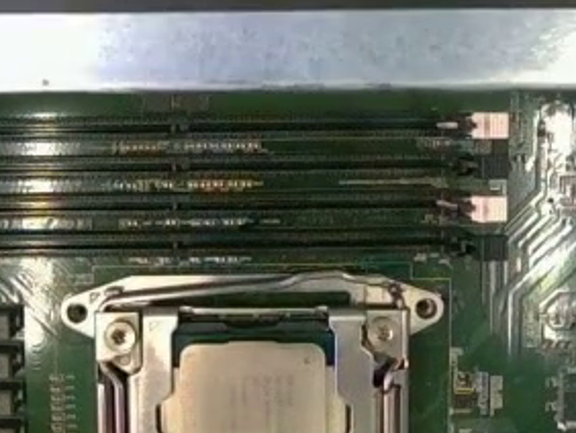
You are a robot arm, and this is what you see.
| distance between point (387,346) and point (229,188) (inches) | 2 |
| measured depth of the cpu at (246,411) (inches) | 8 |
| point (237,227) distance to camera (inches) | 9 |
